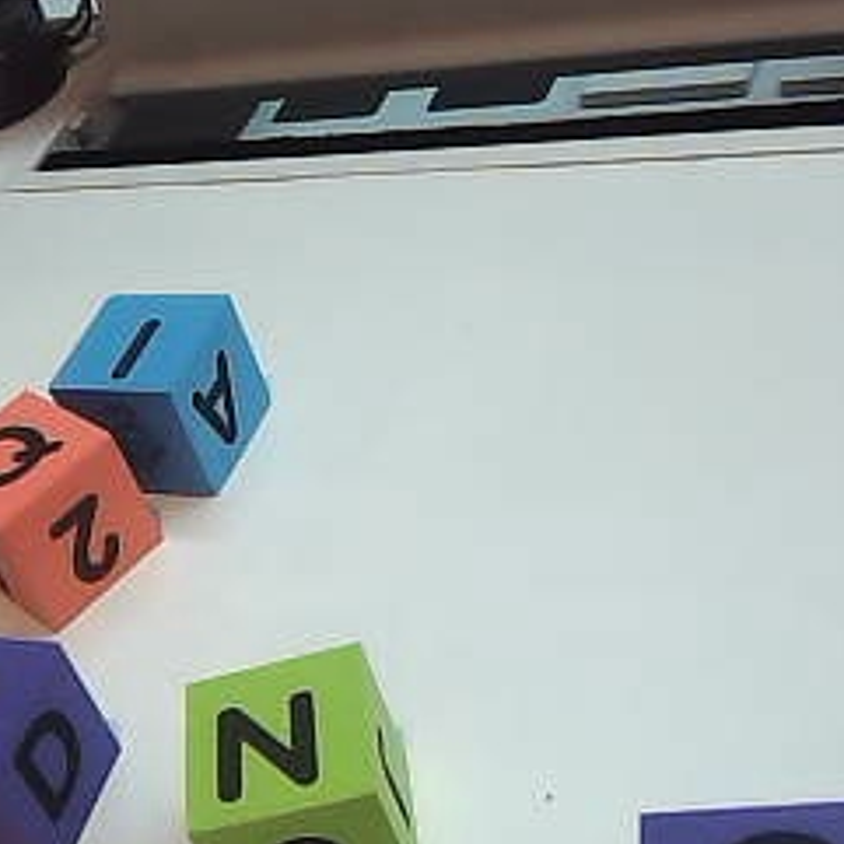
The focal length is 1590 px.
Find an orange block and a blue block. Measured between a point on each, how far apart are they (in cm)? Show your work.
Orange block: pixel (40, 506), depth ≈ 51.3 cm
Blue block: pixel (159, 369), depth ≈ 53.4 cm
Difference in the image plane ≈ 6.1 cm
Depth difference = 53.4 - 51.3 = 2.1 cm
Distance = √(difference in the image plane² + depth difference²) = √(6.1² + 2.1²) = 6.5 cm
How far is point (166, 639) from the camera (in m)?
0.520
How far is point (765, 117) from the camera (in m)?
0.599
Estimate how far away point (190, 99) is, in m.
0.764
